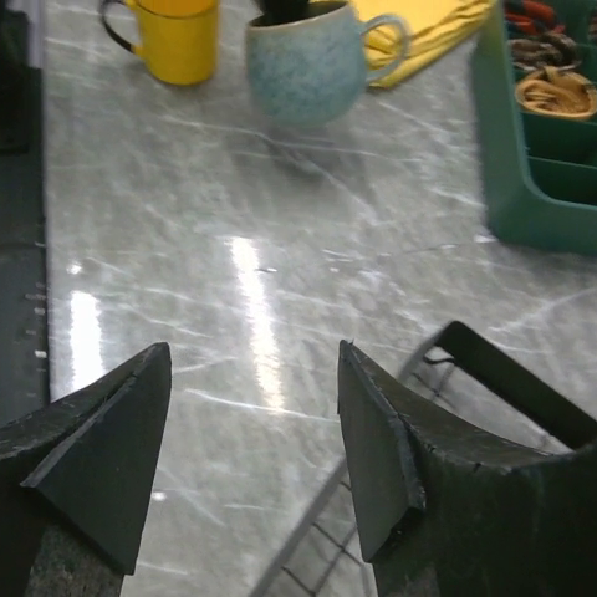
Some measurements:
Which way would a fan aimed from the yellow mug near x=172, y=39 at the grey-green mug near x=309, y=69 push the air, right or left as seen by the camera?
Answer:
Right.
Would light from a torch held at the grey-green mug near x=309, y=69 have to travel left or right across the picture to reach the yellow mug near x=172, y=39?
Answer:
Left.
